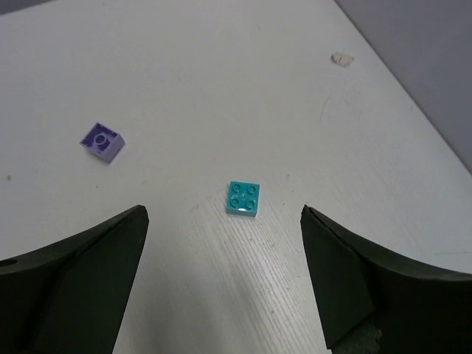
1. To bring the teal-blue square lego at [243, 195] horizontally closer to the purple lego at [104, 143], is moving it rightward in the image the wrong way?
yes
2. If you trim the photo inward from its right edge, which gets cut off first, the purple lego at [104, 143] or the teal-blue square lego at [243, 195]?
the teal-blue square lego
